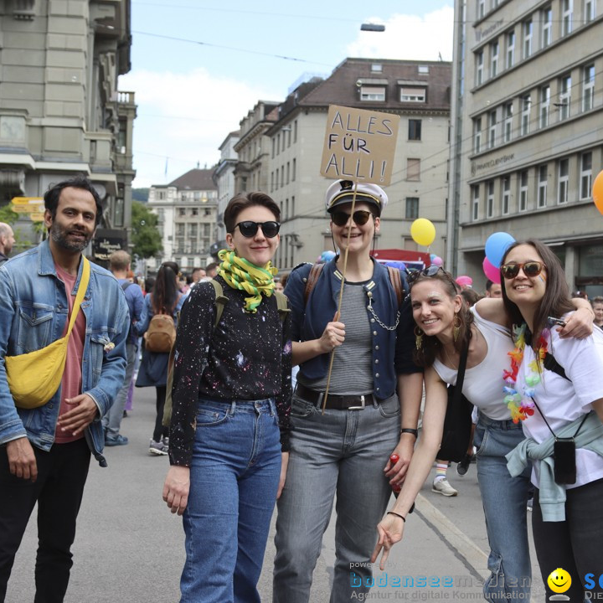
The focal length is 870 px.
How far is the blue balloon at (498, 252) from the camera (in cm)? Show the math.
Edge pixels: (508, 233), (490, 263)
Physical size ≈ 30.9 cm
Apparent size = √((508 - 490)² + (263 - 233)²) = 35 px
Depth = focal length · physical size / apparent size = 870 · 30.9 / 35 = 768.1 cm
